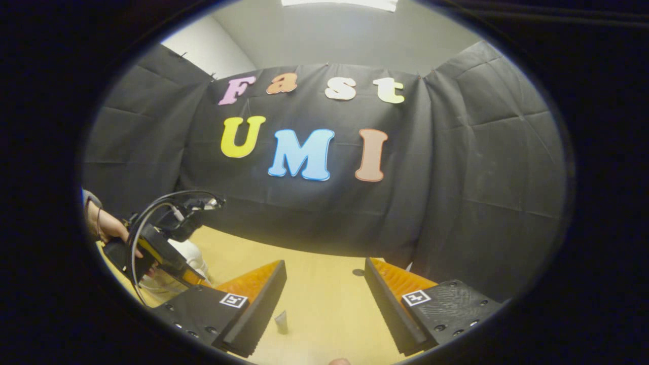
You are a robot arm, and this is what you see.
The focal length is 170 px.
**Camera-to-point at x=404, y=202 range? A rough figure will do. Spell it out.**
seventy-one centimetres

**Can you see the table? True or false?**
true

**Range to the point at x=279, y=150? A rough figure will do. Spell it out.**
seventy-eight centimetres

